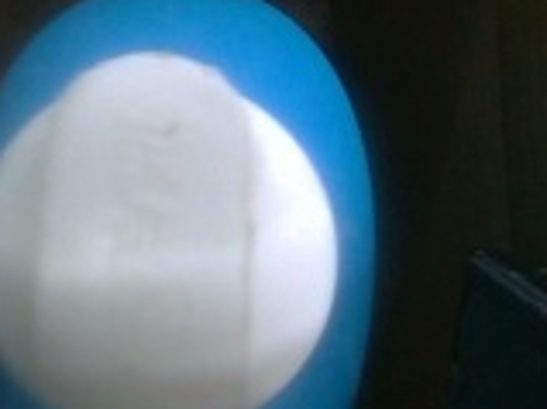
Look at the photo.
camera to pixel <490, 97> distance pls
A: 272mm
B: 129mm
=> B
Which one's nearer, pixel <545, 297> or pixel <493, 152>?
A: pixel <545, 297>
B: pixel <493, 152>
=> A
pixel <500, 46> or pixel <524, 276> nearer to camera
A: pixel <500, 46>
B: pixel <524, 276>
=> B
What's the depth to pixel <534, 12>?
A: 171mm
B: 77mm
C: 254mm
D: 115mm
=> D
